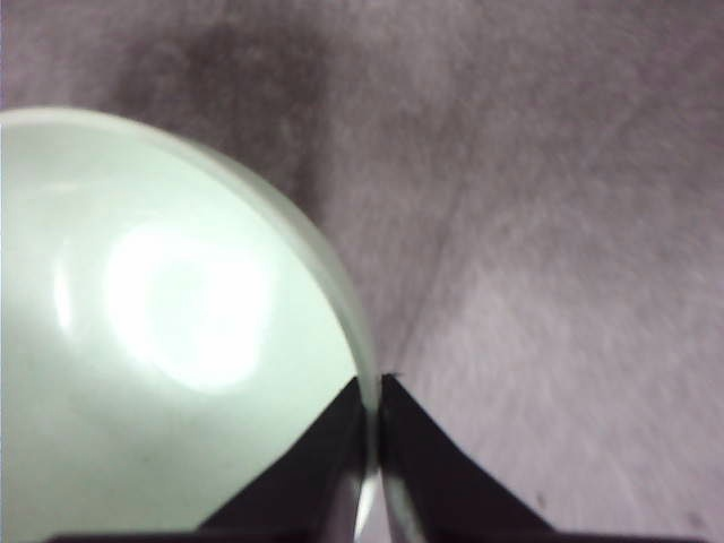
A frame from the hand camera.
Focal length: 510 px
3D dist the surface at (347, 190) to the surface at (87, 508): 119 mm
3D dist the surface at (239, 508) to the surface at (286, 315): 85 mm
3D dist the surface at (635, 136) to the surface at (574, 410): 90 mm
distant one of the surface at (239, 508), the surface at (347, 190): the surface at (347, 190)
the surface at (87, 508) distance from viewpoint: 144 mm
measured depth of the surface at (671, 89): 145 mm
